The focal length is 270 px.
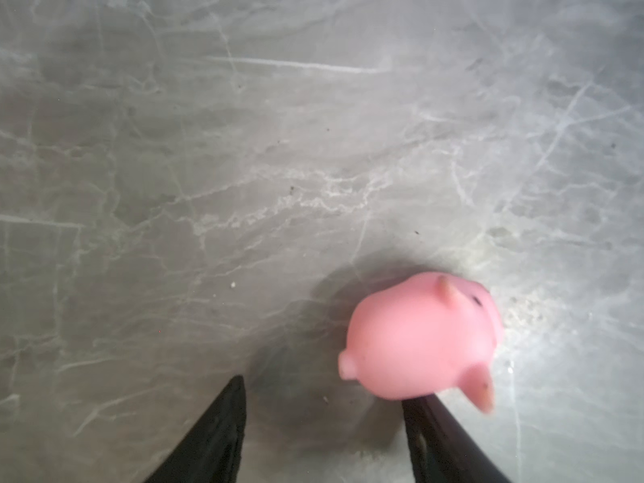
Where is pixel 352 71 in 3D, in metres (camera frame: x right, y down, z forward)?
(0.011, -0.058, 0.097)

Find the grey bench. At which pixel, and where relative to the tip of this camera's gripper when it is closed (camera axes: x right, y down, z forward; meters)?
(242,168), offset (-0.030, -0.075, 0.007)

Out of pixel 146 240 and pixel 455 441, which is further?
pixel 146 240

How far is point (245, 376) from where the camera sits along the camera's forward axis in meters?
0.103

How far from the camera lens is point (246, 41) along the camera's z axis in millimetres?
101

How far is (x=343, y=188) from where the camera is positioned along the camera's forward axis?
99mm

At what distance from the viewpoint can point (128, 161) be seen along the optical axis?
0.105 m

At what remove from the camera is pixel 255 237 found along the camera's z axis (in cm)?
10.2

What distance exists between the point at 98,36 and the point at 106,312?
10.1 cm

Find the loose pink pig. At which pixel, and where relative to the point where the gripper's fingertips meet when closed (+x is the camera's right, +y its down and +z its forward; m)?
[417,335], offset (0.025, -0.025, -0.022)

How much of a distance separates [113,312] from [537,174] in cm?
16.4

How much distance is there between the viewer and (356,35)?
97mm

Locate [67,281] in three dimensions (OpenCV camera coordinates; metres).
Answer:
(-0.100, 0.015, 0.109)

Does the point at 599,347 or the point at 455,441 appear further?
the point at 599,347

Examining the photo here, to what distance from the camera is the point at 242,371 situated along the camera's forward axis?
0.339 feet

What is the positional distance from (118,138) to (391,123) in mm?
104

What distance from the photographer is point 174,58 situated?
0.338 feet

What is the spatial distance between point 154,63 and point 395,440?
0.160m
